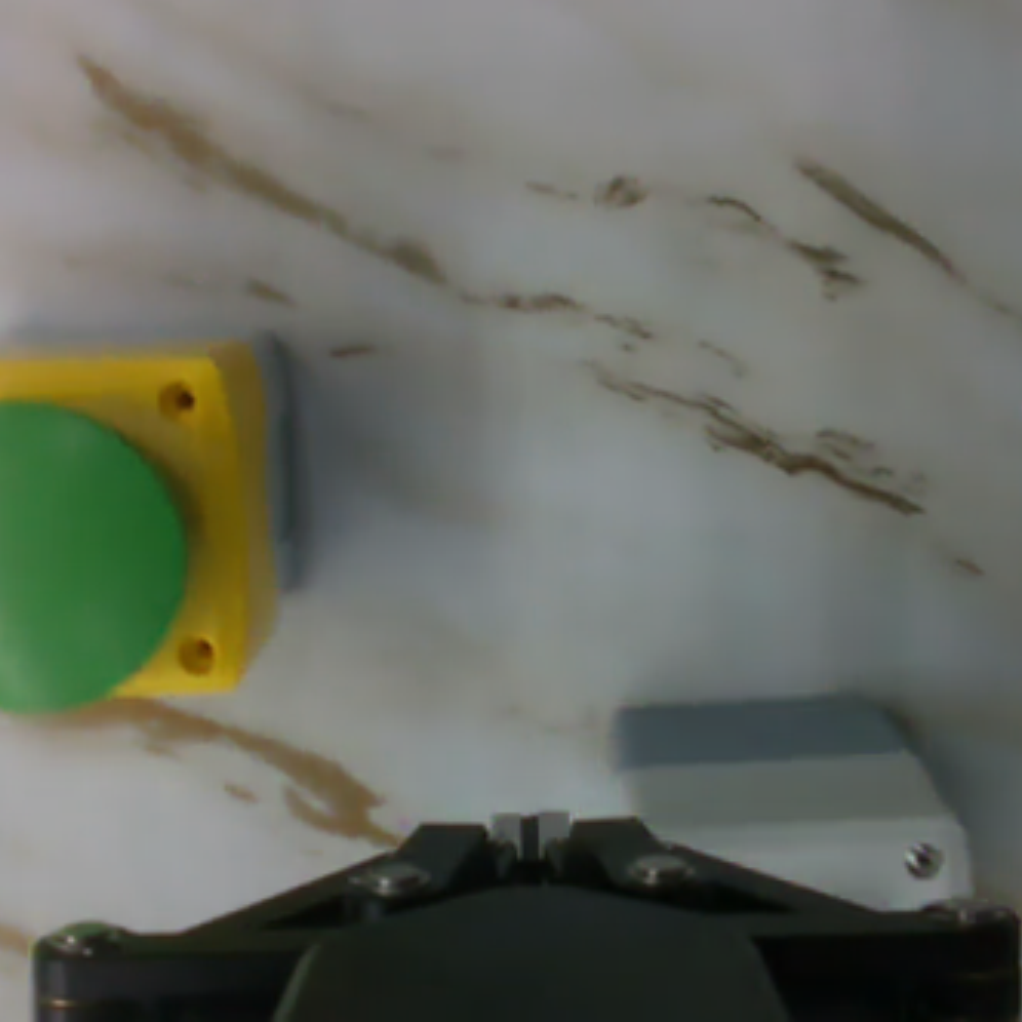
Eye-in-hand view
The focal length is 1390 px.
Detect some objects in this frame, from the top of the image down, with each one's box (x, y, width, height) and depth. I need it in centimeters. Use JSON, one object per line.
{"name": "dark grey plastic part", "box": [252, 332, 53, 259], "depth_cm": 33.2}
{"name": "dark grey plastic part", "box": [613, 696, 292, 74], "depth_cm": 34.0}

